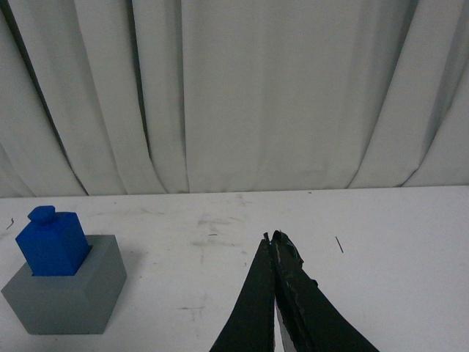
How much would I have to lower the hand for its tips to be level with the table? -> 0.267 m
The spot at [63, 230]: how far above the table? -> 0.137 m
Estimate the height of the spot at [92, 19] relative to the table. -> 0.335 m
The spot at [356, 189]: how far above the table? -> 0.000 m
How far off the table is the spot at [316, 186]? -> 0.017 m
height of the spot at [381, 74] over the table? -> 0.249 m
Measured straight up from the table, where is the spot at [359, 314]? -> 0.000 m
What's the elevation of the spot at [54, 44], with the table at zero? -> 0.302 m
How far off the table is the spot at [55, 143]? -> 0.134 m
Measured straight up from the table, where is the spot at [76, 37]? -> 0.312 m
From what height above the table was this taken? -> 0.336 m
